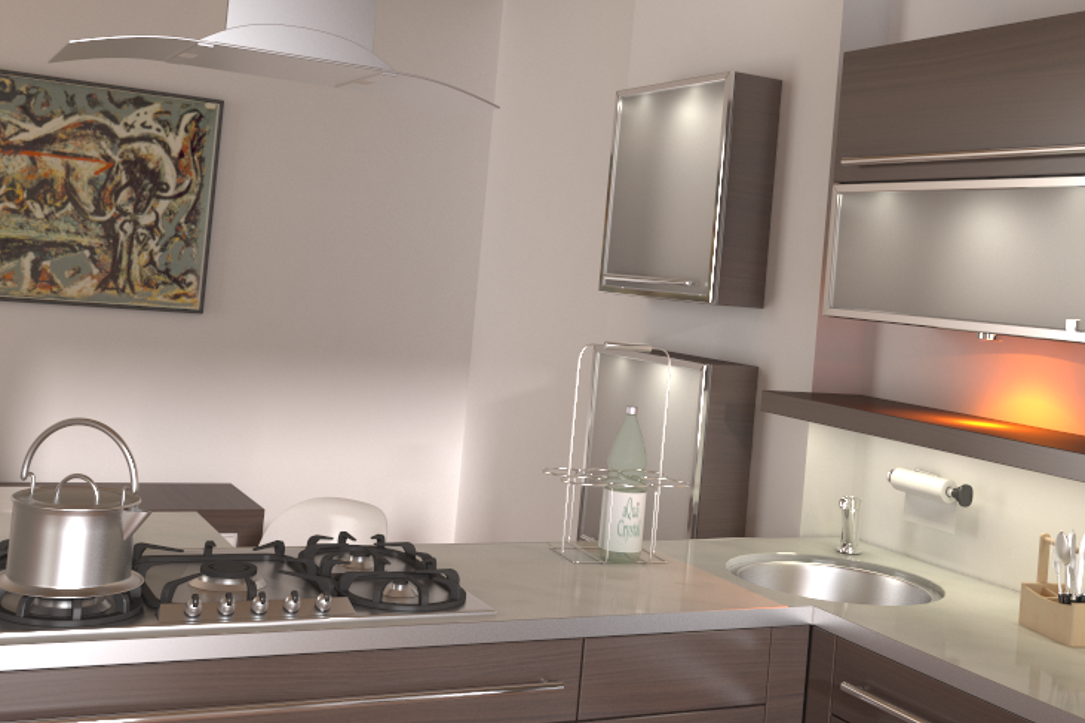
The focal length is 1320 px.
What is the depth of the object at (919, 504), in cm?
295.7
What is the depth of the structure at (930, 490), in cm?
295.7
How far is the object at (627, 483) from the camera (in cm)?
275.1
